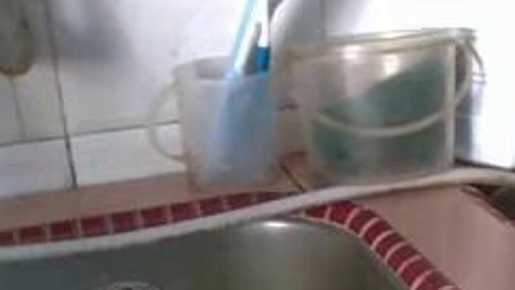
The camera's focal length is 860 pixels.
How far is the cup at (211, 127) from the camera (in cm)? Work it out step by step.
Physical span ~ 8.3 cm
Edges: (209, 58), (214, 184)
Span in pixels = sqrt((214 - 209)**2 + (184 - 58)**2) = 126 px
Distance = focal length * physical span / span in pixels = 860 * 8.3 / 126 = 56.7 cm
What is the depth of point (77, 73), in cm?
57.4
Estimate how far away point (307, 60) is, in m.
0.53
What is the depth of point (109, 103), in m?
0.59
